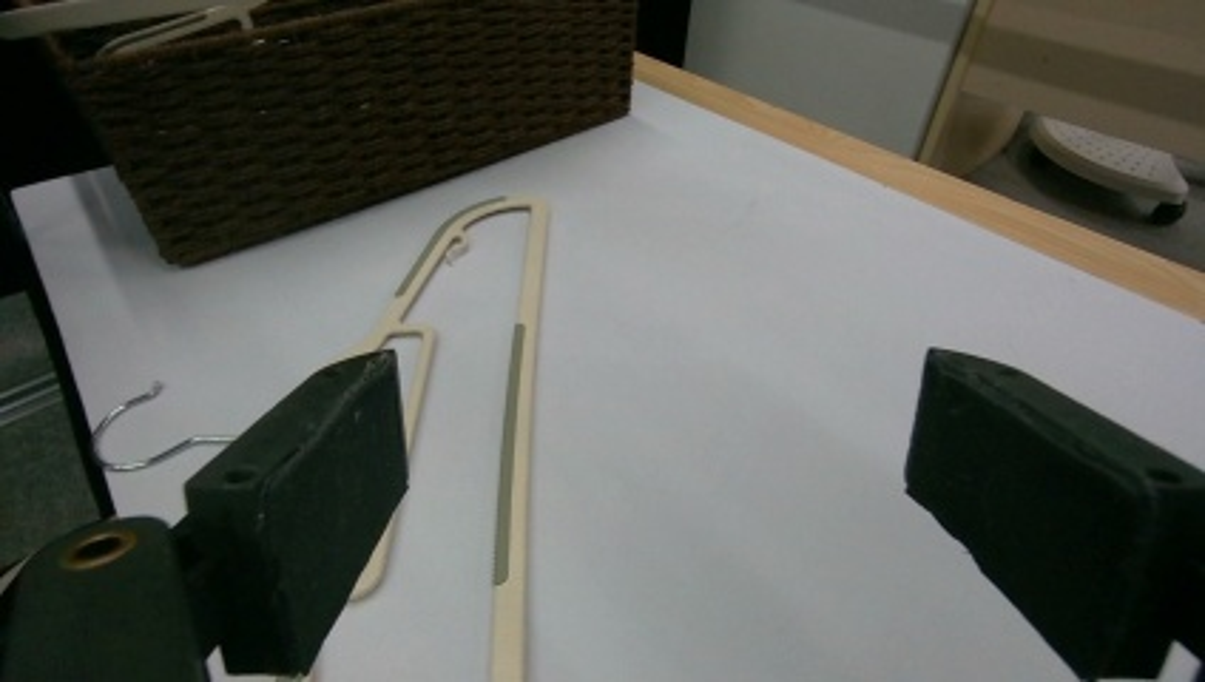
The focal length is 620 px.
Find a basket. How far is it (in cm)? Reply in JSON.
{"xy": [274, 123], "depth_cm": 36.6}
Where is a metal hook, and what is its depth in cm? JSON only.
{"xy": [194, 441], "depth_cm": 28.5}
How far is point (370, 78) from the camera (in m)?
0.385
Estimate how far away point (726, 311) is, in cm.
35.5
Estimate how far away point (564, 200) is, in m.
0.443
